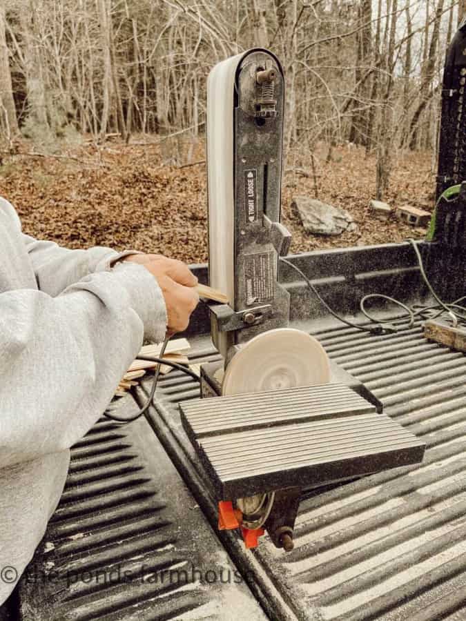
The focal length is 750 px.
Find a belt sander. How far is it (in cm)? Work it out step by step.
Location: (269, 359)
Edge pixels: (231, 59), (290, 549)
Span in the image = √((290 − 231)² + (549 − 59)²) = 494 px
Physical span ≈ 63.7 cm
Depth = focal length × physical span / span in the image = 750 × 63.7 / 494 = 96.7 cm
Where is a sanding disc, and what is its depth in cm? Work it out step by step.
Location: (277, 363)
Edge pixels: (224, 375), (325, 352)
Span in the image = √((325 − 224)² + (375 − 352)²) = 104 px
Physical span ≈ 13.6 cm
Depth = focal length × physical span / span in the image = 750 × 13.6 / 104 = 98.1 cm
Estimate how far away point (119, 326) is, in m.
0.750
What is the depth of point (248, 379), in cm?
98.9
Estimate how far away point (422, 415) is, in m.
1.155
